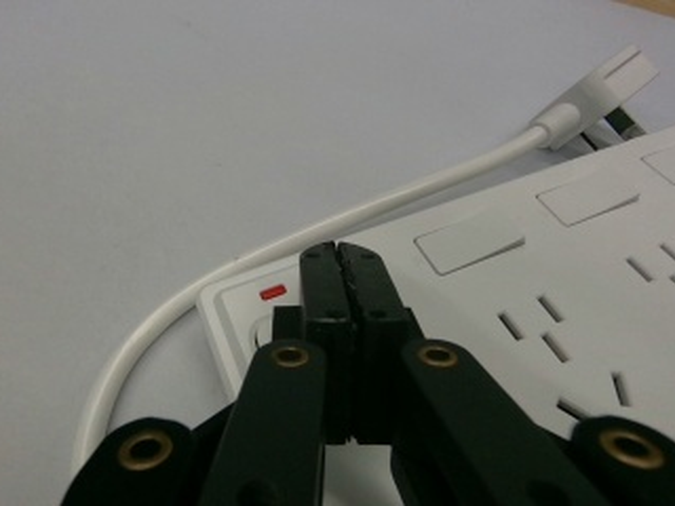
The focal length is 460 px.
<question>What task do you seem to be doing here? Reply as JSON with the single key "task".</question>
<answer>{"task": "working with a power strip and its plug"}</answer>
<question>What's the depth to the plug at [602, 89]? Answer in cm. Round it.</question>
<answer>17 cm</answer>
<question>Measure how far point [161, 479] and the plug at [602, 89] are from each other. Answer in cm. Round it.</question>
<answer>18 cm</answer>
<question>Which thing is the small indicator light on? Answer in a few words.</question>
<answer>The power strip</answer>
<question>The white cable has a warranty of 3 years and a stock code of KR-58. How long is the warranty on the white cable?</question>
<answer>The white cable's warranty is 3 years.</answer>
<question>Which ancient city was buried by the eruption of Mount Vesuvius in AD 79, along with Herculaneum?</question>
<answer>Pompeii was buried by that eruption.</answer>
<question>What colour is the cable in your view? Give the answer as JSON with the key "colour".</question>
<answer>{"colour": "white"}</answer>
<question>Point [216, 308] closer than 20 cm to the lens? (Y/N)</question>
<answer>Y</answer>
